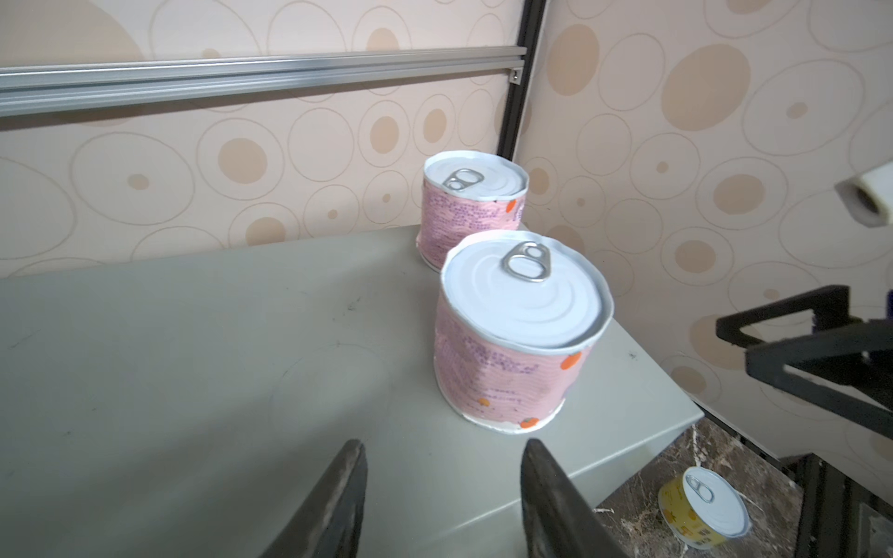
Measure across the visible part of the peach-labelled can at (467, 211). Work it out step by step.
Actual size ≈ 6.8 cm
Edges: (422, 207), (521, 217)
Size in pixels = √((521 − 422)² + (217 − 207)²) = 100 px
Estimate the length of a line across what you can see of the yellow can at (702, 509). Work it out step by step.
Actual size ≈ 9.6 cm
Edges: (672, 530), (734, 489)
Size in pixels = √((734 − 672)² + (530 − 489)²) = 74 px
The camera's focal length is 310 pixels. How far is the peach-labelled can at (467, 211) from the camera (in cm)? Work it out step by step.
Depth = focal length × actual size / size in pixels = 310 × 6.8 / 100 = 21.1 cm
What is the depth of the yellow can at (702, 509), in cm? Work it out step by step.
Depth = focal length × actual size / size in pixels = 310 × 9.6 / 74 = 40.2 cm
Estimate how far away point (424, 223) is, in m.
0.226
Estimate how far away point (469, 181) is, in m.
0.211
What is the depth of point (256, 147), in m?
0.425
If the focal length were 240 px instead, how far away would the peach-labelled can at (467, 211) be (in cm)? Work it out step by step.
Depth = focal length × actual size / size in pixels = 240 × 6.8 / 100 = 16.3 cm
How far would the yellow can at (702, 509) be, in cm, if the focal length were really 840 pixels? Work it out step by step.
Depth = focal length × actual size / size in pixels = 840 × 9.6 / 74 = 109.0 cm
